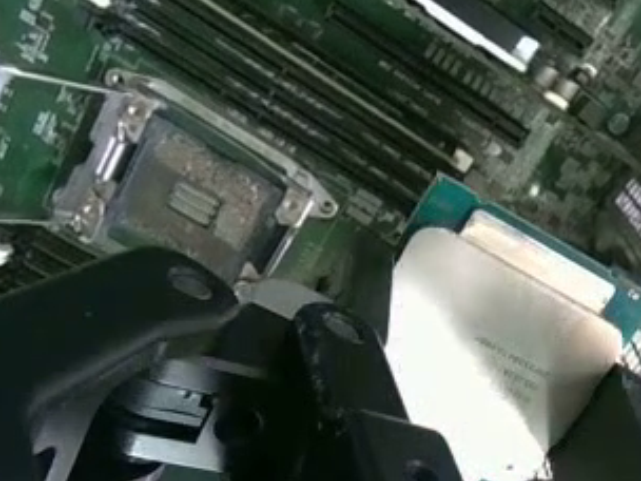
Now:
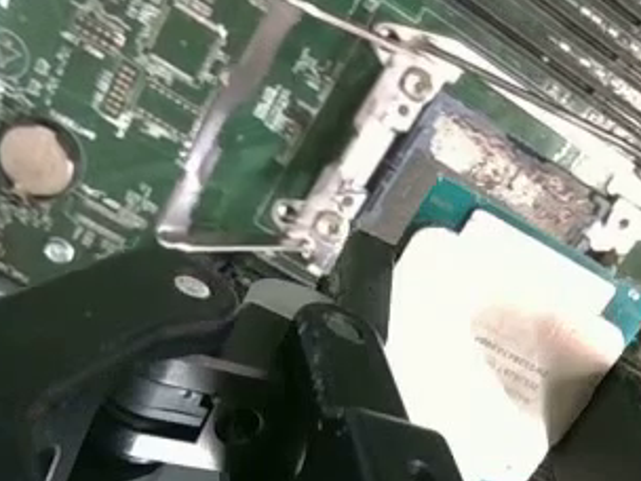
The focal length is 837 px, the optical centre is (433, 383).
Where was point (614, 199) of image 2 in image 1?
[286, 187]
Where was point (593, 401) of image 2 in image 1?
on the gripper
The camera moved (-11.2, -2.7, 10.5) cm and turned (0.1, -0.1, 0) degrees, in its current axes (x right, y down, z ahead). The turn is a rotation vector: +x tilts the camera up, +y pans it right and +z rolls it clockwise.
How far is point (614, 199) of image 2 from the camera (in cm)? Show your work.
Match in image 1: (286, 187)
Lens distortion: small
With the camera's turn undone = (286, 187) rotated by (-0.1, 0.1, 0) degrees = (288, 189)
Shift in x = 288 - 614 = -326 px
Pixels from centre = 288 - 433 = -145 px
Depth = (focal length * move right - pixels from centre * move ahead) / shift = (837 * (-11.2) - (-145) * 10.5) / (-326) = (-9374.4 - (-1522.5)) / (-326) = -7851.9 / (-326) = 24.1 cm
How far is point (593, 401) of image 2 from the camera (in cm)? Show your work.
Match in image 1: it moves with the camera, so can't triangulate
Estimated depth: about 14.9 cm
